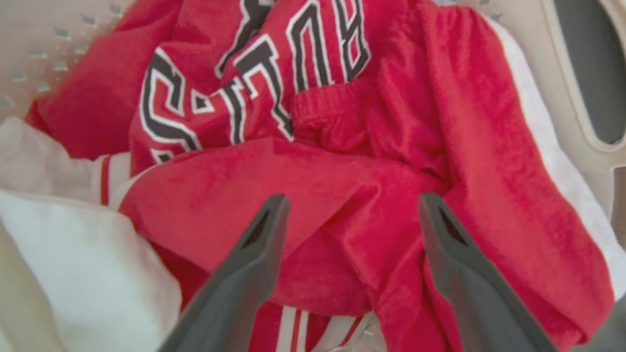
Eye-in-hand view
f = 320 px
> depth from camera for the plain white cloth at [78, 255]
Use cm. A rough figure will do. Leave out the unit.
14
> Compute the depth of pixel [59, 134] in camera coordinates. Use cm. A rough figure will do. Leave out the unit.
17
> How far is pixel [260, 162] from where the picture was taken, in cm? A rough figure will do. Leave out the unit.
16
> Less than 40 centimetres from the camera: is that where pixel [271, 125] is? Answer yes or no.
yes
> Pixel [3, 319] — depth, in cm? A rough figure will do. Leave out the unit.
13
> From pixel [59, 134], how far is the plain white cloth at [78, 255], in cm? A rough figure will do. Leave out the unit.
7
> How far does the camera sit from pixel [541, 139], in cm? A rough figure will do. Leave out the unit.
16
